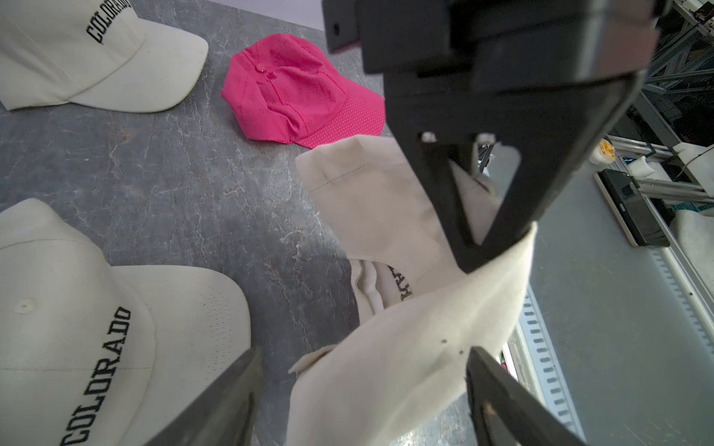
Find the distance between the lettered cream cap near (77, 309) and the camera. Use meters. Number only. 0.16
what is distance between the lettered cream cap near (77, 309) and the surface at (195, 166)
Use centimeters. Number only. 19
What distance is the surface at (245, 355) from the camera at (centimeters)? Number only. 9
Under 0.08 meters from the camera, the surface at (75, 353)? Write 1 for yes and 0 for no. 0
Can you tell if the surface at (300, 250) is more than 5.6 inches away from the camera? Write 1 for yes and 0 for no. 1
